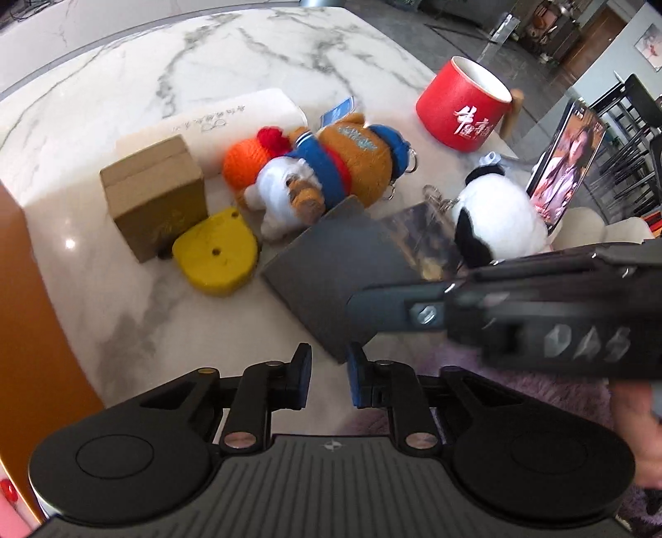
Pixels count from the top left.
Q1. Depth to the red mug @ (x=464, y=108), please.
A1. ~267mm.

Q2. How far is the surface at (x=282, y=54) located from the brown cardboard box @ (x=155, y=203)?
A2. ~301mm.

Q3. Where along the depth axis is the surface at (x=488, y=232), counting from the camera?
A3. ~219mm.

Q4. please estimate depth for the marble worktop @ (x=248, y=54)
A4. ~306mm.

Q5. Give the depth of the surface at (x=87, y=170) relative to the camera.
A5. ~196mm.

Q6. The brown cardboard box @ (x=155, y=203) is less than 100mm from camera, true?
A6. No.

